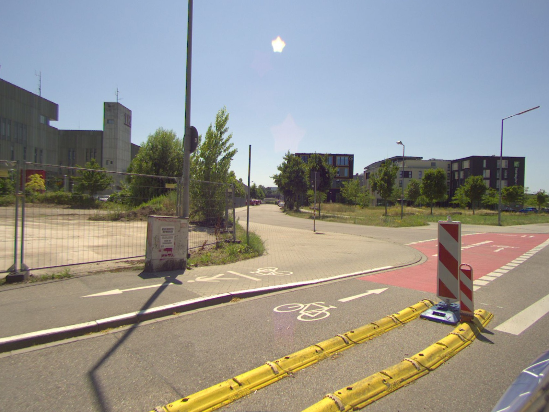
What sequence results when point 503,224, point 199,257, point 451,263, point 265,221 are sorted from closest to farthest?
point 199,257 < point 451,263 < point 265,221 < point 503,224

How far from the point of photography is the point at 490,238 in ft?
53.0

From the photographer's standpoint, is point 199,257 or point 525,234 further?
point 525,234

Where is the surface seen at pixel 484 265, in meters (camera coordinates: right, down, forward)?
(5.45, 1.49, 9.12)

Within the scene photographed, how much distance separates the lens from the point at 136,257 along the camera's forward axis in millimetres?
7970

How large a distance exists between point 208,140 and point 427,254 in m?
13.0

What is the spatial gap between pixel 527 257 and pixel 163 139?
33.0m

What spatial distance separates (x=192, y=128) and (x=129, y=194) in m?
33.1

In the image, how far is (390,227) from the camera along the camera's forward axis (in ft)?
71.0

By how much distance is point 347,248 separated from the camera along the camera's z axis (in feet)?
38.9

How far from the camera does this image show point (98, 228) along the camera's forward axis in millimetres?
15722

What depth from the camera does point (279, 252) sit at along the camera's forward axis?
10137mm

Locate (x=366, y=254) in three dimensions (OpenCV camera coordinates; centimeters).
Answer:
(282, 143, 1060)

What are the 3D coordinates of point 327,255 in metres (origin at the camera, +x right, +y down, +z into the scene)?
(1.52, 1.39, 9.98)

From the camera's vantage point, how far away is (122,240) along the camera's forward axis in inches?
463

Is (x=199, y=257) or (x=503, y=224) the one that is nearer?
(x=199, y=257)

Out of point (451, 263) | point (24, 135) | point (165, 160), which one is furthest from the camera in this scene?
point (24, 135)

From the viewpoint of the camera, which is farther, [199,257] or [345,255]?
[345,255]

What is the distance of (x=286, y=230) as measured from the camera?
1833 cm

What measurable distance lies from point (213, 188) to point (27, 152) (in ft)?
249

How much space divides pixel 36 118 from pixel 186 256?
289 feet

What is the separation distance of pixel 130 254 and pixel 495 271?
8997mm

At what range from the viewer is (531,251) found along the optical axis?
12.0 metres
